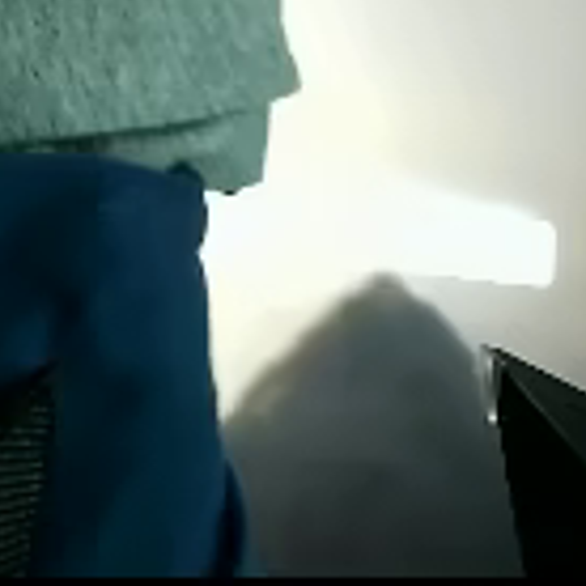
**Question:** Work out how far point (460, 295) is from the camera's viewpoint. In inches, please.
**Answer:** Approximately 12.6 in.

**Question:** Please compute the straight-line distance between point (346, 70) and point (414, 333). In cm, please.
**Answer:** Approximately 8.3 cm.

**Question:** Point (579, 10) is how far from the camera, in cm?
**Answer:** Approximately 33.8 cm.

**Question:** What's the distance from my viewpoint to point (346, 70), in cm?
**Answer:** Approximately 30.7 cm.

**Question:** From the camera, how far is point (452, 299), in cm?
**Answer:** Approximately 32.0 cm.

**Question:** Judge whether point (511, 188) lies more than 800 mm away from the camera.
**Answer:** No.

